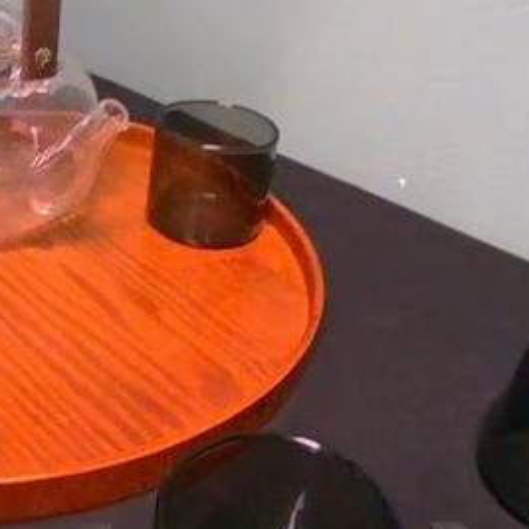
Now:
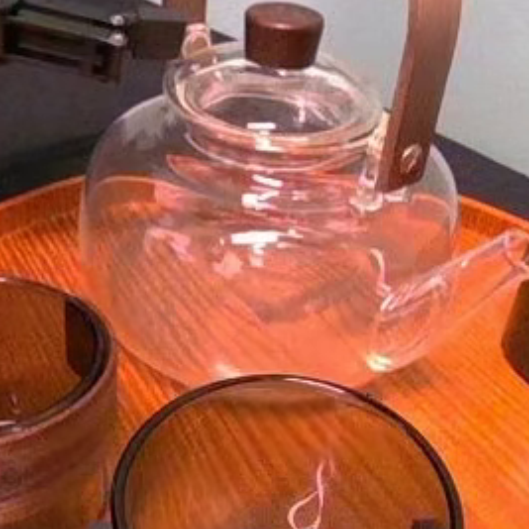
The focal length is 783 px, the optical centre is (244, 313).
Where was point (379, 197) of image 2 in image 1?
[27, 87]
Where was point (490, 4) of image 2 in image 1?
out of view
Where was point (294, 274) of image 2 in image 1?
out of view
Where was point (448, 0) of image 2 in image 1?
out of view
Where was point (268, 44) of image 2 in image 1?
out of view
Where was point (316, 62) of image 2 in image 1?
out of view
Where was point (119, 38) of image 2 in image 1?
out of view
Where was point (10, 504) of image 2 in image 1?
out of view
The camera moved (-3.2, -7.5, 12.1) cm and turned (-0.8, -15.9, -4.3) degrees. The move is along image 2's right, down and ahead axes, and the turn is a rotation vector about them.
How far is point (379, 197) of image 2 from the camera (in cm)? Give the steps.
Same point in image 1: (27, 87)
Lens distortion: small
With the camera's turn undone = (27, 87) rotated by (0.8, 15.9, 4.3) degrees = (266, 76)
Disparity in y = 76 - 197 = -121 px
Pixels from centre = 76 - 313 = -237 px
Depth = (focal length × move down - pixels from centre × move ahead) / disparity = (783 × (-7.5) - (-237) × 12.1) / (-121) = (-5872.5 - (-2867.7)) / (-121) = -3004.8 / (-121) = 24.8 cm
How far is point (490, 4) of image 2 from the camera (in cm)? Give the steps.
Same point in image 1: out of view, so can't triangulate
Depth ≈ 46.0 cm
